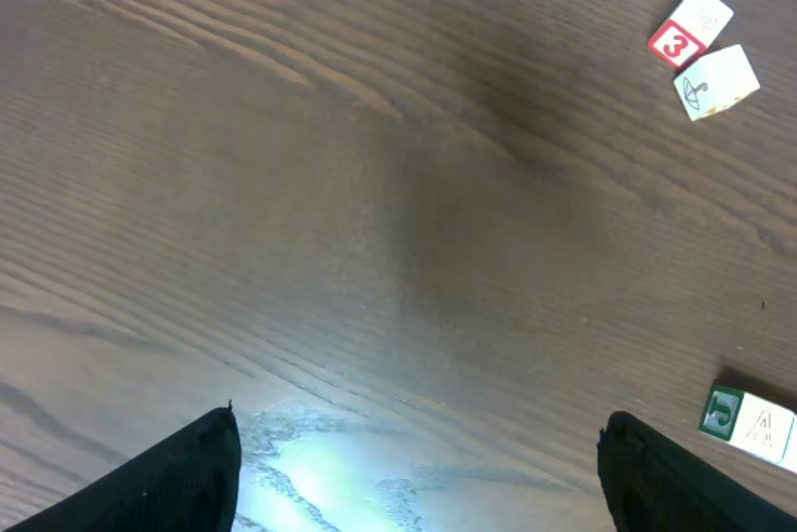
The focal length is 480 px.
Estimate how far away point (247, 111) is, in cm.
30.4
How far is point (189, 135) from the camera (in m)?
0.301
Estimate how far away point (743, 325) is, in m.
0.300
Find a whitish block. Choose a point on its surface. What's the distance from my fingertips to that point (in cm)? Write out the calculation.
Where the fingertips would meet: at (415, 437), depth: about 9.5 cm
Whitish block: at (718, 82), depth: about 28.6 cm
Ahead = object depth - fingertip depth = 28.6 - 9.5 = 19.1 cm
Right of the fingertips: about 18.0 cm
Down from the fingertips: about -14.5 cm
Straight-line distance = sqrt(ahead^2 + right^2 + down^2) = sqrt(19.1^2 + 18.0^2 + (-14.5)^2) = 30.0 cm
